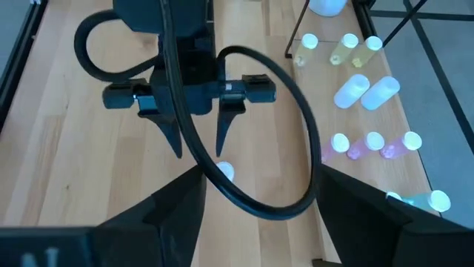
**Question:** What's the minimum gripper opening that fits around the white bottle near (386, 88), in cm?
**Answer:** 3.3 cm

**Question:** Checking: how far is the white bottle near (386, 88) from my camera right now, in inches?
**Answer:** 15.3 in

